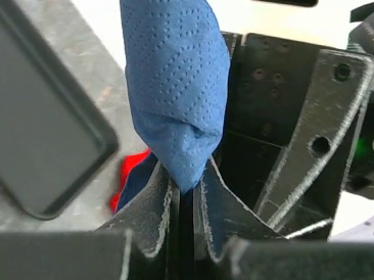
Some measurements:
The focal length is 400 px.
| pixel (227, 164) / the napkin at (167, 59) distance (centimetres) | 12.4 |
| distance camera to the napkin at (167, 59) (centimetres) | 9.7 |
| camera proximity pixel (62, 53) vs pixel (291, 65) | pixel (291, 65) |
